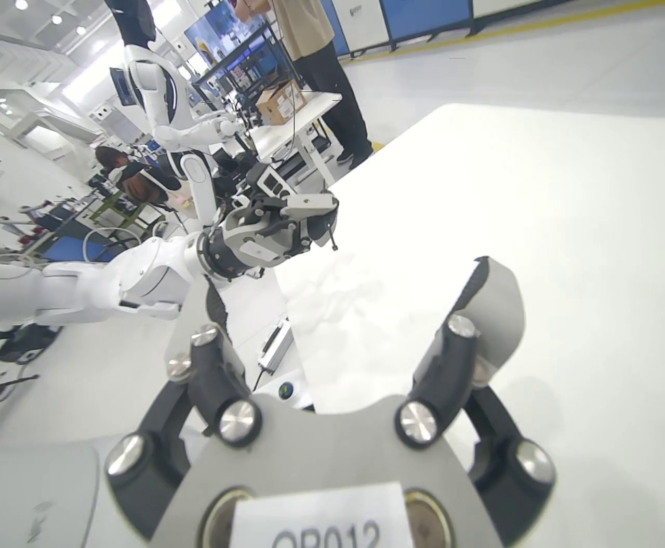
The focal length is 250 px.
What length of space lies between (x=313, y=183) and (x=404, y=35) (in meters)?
2.307

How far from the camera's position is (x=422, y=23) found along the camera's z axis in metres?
2.483

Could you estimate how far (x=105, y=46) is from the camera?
3966mm

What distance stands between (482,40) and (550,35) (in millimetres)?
575

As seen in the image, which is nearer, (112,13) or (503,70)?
(112,13)

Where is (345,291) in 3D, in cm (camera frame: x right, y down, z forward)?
(1.7, 4.6, 38.2)

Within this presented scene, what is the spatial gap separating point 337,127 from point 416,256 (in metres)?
1.521

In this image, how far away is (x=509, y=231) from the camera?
1.013ft

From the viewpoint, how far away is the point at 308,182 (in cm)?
215.3

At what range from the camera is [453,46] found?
6.998ft

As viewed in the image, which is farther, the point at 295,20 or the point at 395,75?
the point at 395,75

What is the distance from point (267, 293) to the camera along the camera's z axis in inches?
63.00

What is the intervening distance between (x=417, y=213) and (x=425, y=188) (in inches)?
2.47

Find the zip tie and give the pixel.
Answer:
[331, 231]

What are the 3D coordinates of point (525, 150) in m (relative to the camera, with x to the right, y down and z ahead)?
(0.301, -0.179, 0.372)

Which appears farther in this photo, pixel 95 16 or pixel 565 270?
pixel 95 16

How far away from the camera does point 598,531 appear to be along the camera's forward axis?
0.509 ft

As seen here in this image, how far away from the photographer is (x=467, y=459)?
20.6 centimetres
